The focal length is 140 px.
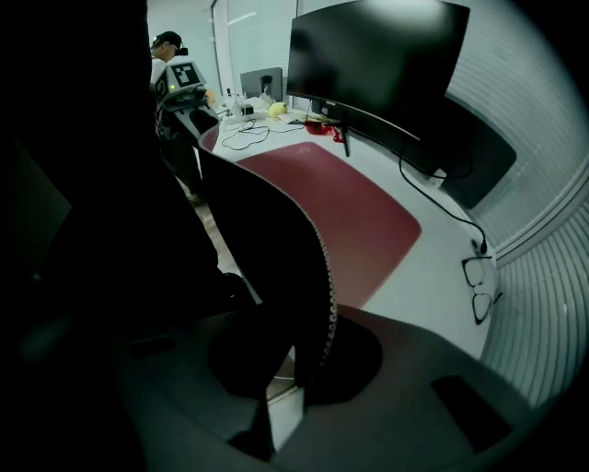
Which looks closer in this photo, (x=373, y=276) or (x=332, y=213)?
(x=373, y=276)

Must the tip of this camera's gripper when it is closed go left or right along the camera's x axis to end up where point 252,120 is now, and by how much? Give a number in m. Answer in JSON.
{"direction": "left", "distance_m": 0.205}

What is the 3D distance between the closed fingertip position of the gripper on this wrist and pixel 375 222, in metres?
0.22

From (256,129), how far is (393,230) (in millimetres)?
585

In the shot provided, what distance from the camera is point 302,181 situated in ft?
0.98

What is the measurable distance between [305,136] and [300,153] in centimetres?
13.1

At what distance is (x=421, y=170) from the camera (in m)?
0.35

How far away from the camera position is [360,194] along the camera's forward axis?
282mm

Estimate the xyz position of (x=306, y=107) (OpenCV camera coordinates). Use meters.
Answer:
(0.046, -0.689, 0.610)

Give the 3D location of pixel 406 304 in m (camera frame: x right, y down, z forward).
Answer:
(0.169, 0.112, 0.170)

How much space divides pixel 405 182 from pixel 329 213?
27.7 cm

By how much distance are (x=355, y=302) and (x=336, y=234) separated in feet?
0.37

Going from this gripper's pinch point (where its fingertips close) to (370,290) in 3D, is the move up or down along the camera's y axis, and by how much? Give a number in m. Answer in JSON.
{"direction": "down", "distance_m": 0.033}

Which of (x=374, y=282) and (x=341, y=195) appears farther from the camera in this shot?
(x=341, y=195)

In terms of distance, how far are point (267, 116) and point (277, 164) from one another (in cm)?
44.7

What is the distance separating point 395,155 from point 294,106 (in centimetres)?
65.0

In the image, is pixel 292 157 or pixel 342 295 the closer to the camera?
pixel 342 295

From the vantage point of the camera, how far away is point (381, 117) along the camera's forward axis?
0.26 m

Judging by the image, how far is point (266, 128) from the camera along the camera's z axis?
0.47 m

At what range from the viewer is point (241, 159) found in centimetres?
35.4

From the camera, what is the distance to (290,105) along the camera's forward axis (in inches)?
26.42

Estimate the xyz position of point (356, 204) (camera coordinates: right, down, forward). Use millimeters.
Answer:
(120, -59, 268)

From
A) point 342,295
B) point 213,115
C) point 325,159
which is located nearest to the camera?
point 342,295

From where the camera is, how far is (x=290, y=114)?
0.53m

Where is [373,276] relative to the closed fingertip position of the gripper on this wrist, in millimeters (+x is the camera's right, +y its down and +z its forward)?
(124, 14, 89)

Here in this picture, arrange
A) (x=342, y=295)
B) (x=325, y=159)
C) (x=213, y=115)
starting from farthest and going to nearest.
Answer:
1. (x=325, y=159)
2. (x=213, y=115)
3. (x=342, y=295)

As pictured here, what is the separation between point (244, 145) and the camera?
1.317 feet
